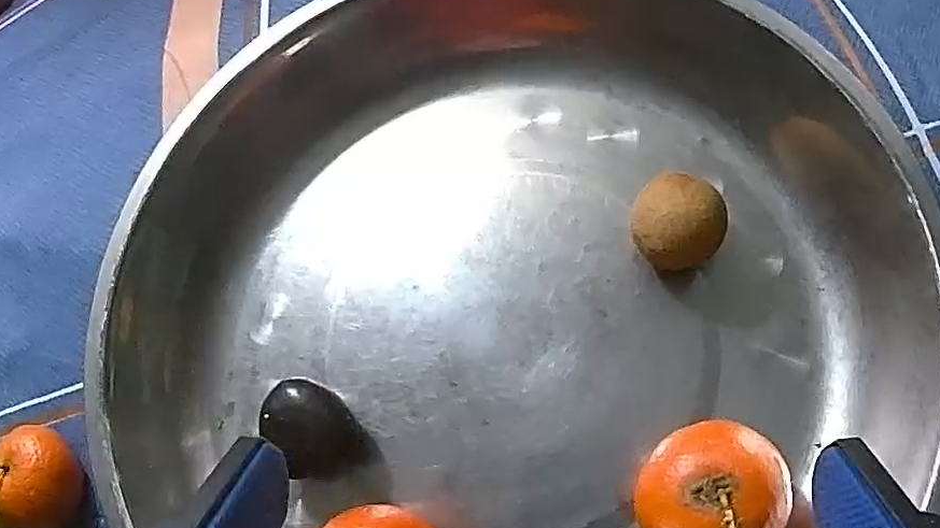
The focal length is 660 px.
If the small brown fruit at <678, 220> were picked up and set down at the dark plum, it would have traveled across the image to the left.
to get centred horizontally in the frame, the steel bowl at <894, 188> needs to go left.
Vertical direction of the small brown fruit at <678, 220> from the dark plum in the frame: up
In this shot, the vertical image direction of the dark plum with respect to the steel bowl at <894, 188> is down.
